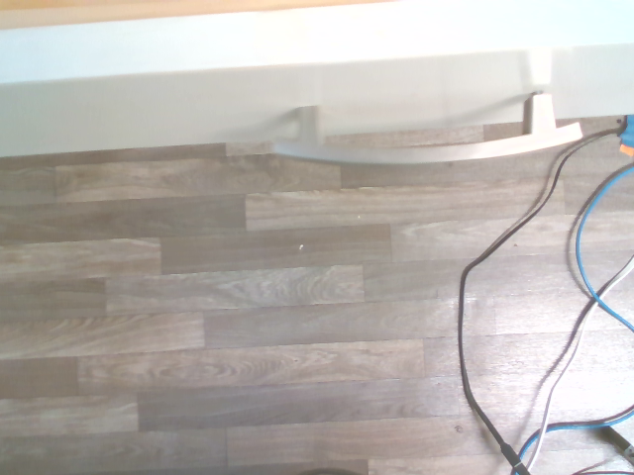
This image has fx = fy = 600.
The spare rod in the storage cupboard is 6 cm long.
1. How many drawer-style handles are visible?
There is one handle visible.
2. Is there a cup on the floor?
No, there is no cup on the floor.
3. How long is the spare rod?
6 cm.
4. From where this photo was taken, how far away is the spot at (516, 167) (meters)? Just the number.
1.011
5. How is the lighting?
The lighting is bright, with the white surface at the top looking washed out.
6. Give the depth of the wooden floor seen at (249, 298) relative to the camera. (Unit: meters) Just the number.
1.019
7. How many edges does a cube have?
A cube has twelve edges.
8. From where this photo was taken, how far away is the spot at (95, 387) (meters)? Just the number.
1.024
